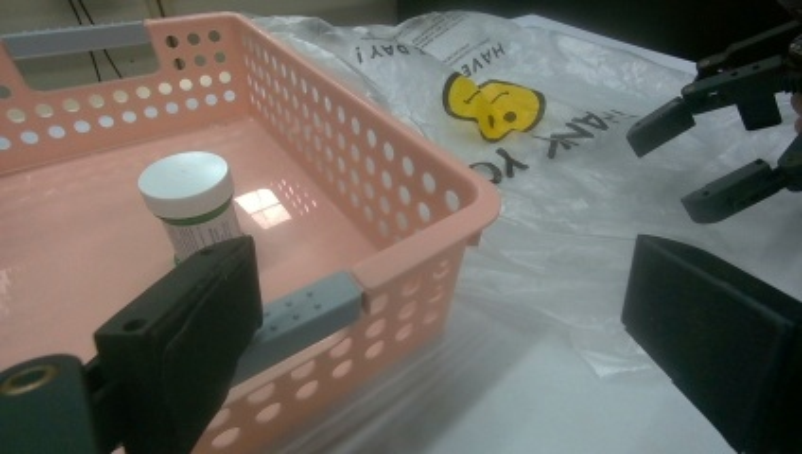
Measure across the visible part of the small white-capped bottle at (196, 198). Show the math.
Physical size: about 3.5 cm
Edge pixels: (158, 214), (231, 184)
Apparent size = sqrt((231 - 158)^2 + (214 - 184)^2) = 79 px
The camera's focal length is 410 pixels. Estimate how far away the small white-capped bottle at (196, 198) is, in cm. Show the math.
Depth = focal length * physical size / apparent size = 410 * 3.5 / 79 = 18.2 cm
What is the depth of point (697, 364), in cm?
7.3
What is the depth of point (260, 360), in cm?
9.5
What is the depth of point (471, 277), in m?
0.231
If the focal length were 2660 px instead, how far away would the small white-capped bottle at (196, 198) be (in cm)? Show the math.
Depth = focal length * physical size / apparent size = 2660 * 3.5 / 79 = 117.8 cm
